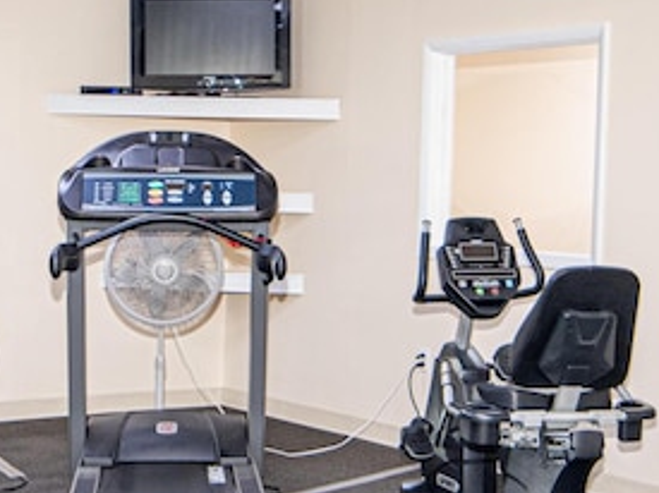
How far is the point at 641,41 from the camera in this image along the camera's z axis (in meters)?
6.73

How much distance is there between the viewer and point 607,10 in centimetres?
690

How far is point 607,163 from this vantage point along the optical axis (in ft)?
22.5

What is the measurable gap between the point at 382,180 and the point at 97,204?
2.37 m

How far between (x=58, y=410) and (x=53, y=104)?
5.76ft

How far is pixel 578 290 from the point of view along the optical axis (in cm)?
552

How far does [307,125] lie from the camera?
8936mm

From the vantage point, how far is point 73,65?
8.95 m

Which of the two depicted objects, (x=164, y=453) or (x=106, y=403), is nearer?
(x=164, y=453)

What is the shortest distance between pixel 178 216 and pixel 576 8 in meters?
2.13

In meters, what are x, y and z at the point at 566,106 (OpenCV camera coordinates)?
(1.26, -0.74, 8.17)

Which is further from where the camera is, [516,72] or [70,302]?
[516,72]

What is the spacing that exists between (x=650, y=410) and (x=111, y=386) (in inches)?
166

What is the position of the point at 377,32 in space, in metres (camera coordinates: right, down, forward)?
(0.26, -1.15, 8.34)

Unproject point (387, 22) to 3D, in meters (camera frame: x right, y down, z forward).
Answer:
(0.31, -1.19, 8.25)

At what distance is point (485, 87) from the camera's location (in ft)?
27.3

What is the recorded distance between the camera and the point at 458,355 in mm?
6421

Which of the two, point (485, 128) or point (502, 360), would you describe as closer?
point (502, 360)

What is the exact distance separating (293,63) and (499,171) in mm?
1497

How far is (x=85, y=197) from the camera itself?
6320 mm

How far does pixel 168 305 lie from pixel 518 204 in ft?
7.93
